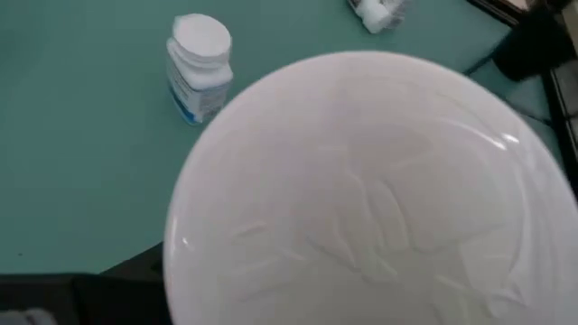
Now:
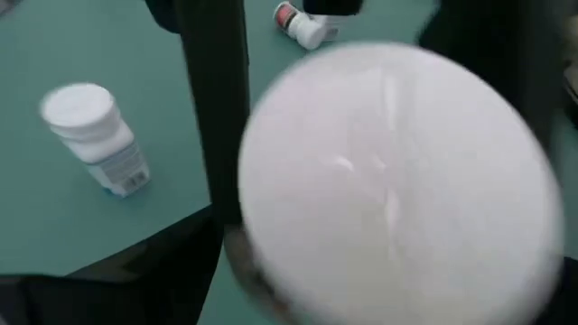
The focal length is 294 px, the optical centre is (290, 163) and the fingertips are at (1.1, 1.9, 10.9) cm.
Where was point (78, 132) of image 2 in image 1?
[194, 59]
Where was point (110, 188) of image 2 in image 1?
[194, 114]
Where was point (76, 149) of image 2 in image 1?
[185, 71]
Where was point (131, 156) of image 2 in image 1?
[221, 91]
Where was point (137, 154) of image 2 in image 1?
[225, 91]
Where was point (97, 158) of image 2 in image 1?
[201, 86]
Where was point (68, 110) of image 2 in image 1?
[194, 37]
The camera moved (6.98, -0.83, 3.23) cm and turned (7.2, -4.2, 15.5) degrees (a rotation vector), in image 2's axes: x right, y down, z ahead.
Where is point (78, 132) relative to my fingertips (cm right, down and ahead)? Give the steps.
In image 1: (194, 59)
Lens distortion: small
Without the rotation = (194, 59) rotated by (-7.2, 4.2, -15.5) degrees = (202, 125)
Disparity in x = 202 - 78 = 124 px
Pixels from centre = 202 - 290 = -88 px
Depth = (focal length × move right - pixels from centre × move ahead) / disparity = (294 × 6.98 - (-88) × 3.23) / 124 = (2052.12 - (-284.24)) / 124 = 2336.36 / 124 = 18.8 cm
Right of the camera ≈ -13.8 cm
Down from the camera ≈ -2.0 cm
Offset = (right, down, depth) - fingertips = (-13.8, -2.0, 18.8) - (1.1, 1.9, 10.9) = (-14.9, -3.9, 7.9) cm
Between the fingers? no
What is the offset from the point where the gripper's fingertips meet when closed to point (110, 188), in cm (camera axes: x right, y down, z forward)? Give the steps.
In image 1: (194, 114)
Lens distortion: small
Without the rotation = (194, 114) rotated by (-7.2, 4.2, -15.5) degrees = (213, 175)
Disparity in x = 213 - 110 = 103 px
Pixels from centre = 213 - 290 = -77 px
Depth = (focal length × move right - pixels from centre × move ahead) / disparity = (294 × 6.98 - (-77) × 3.23) / 103 = (2052.12 - (-248.71)) / 103 = 2300.83 / 103 = 22.3 cm
Right of the camera = (x - centre x) × depth / focal length = (110 - 290) × 22.3 / 294 = -13.7 cm
Down from the camera = (y - centre y) × depth / focal length = (188 - 163) × 22.3 / 294 = 1.9 cm
Offset = (right, down, depth) - fingertips = (-13.7, 1.9, 22.3) - (1.1, 1.9, 10.9) = (-14.8, 0.0, 11.4) cm
Between the fingers? no
